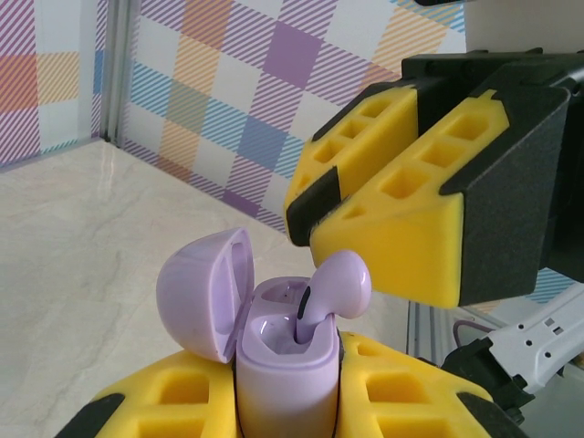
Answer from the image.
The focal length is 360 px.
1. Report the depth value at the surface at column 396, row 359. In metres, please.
The estimated depth of the surface at column 396, row 359 from the camera is 0.072 m.
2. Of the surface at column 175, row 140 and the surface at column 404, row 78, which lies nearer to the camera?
Of the surface at column 175, row 140 and the surface at column 404, row 78, the lower depth value goes to the surface at column 404, row 78.
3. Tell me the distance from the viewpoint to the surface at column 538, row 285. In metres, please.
Looking through the camera, the surface at column 538, row 285 is about 0.672 m away.
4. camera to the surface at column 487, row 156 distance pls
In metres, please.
The distance between the lens and the surface at column 487, row 156 is 0.080 m.
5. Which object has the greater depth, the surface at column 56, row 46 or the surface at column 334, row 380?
Seen from the camera, of the surface at column 56, row 46 and the surface at column 334, row 380 the further one is the surface at column 56, row 46.
